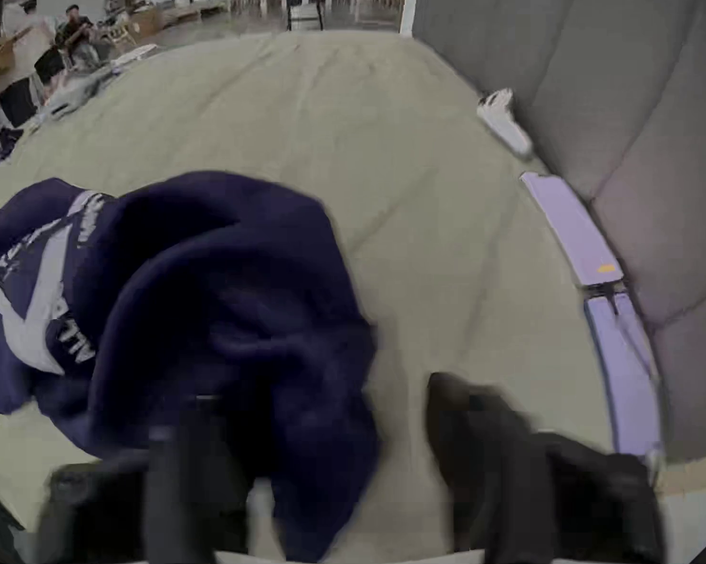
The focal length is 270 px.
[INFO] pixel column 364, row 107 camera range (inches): 11.4
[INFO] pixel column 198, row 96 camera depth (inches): 11.3
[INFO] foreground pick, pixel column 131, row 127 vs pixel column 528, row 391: pixel column 528, row 391
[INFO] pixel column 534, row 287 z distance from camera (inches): 7.4
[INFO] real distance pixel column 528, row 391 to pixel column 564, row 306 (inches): 3.3
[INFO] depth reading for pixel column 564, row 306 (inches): 7.1
